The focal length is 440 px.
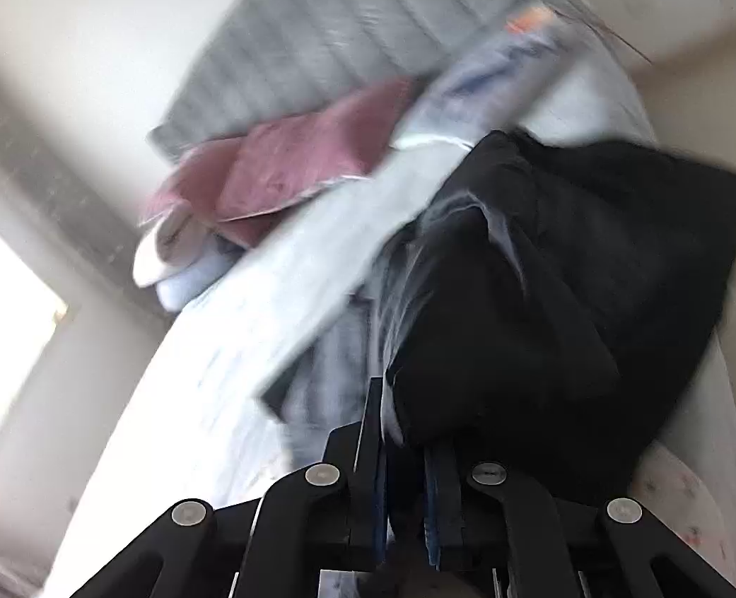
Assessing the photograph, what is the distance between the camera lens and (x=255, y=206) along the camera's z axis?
1.317 meters

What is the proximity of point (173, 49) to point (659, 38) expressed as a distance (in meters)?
1.838

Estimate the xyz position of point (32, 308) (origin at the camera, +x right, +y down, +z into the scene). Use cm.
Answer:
(-194.8, 9.0, 197.1)

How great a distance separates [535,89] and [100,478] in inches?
61.65

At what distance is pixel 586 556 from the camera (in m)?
0.065

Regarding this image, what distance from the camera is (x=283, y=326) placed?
77.7 cm

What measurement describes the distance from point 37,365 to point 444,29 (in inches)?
99.60

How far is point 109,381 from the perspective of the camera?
86.50 inches

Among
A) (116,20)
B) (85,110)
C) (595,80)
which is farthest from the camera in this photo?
(85,110)

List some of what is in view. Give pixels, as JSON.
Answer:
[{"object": "jacket", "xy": [548, 290]}]

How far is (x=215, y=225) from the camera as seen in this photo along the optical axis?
140.3 centimetres

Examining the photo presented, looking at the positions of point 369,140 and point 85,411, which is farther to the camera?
point 85,411

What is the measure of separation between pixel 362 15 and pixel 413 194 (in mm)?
850

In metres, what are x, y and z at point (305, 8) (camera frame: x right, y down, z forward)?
(-0.229, -0.959, 1.210)

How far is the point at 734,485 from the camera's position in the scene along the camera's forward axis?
0.189m

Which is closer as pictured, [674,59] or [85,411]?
[674,59]

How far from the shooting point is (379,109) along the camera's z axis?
113.5 centimetres

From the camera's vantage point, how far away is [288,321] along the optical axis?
0.775 metres
